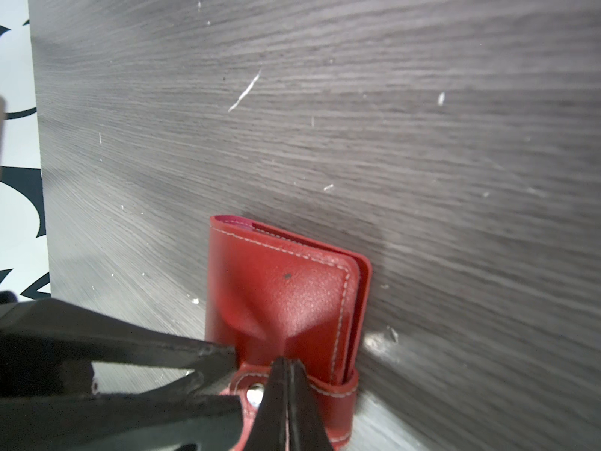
Of the point at x=258, y=261 and the point at x=156, y=242, which has the smaller depth?
=> the point at x=258, y=261
Looking at this photo, what's the depth of the point at x=72, y=106 in cm?
=> 26.4 cm
Figure out whether the point at x=470, y=171 or the point at x=170, y=138 is nearer the camera.
=> the point at x=470, y=171
The point at x=213, y=192 or the point at x=268, y=73: which one is farther away from the camera?
=> the point at x=213, y=192
What's the straight distance from the point at x=268, y=73 over to the point at x=213, y=192 in cm?
=> 6.1 cm
What distance separates the point at x=470, y=171 from the point at x=156, y=242 in cm?
=> 18.5 cm
